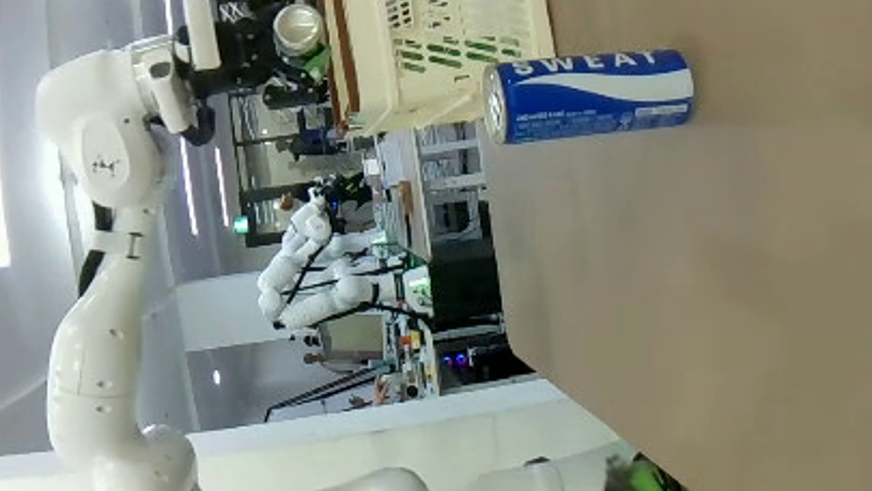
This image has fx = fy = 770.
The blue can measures 5 cm across.
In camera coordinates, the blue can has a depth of 46 cm.
